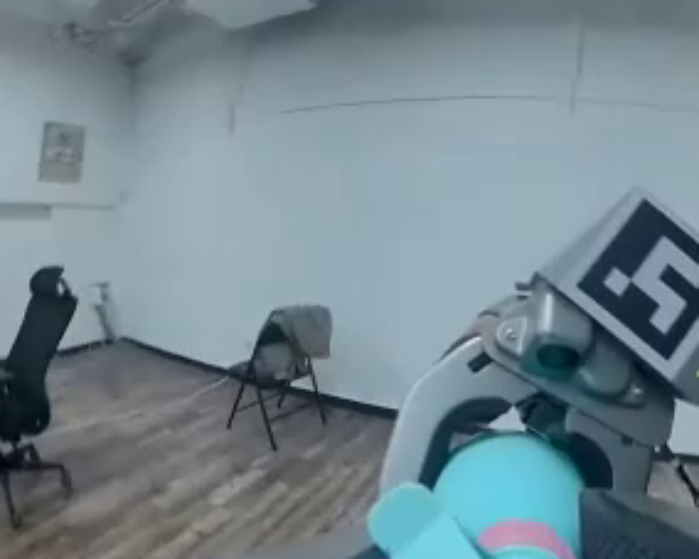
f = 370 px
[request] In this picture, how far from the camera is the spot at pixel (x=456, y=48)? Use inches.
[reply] 91.8 inches
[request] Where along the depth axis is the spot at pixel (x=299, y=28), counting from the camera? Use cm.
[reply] 304.6 centimeters
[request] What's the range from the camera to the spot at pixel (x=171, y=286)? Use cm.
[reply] 402.6 centimeters
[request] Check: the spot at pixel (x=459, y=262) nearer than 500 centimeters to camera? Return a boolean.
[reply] True
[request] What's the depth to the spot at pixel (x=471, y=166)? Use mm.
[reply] 2311 millimeters
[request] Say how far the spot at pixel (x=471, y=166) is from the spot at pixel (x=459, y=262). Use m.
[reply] 0.642 meters
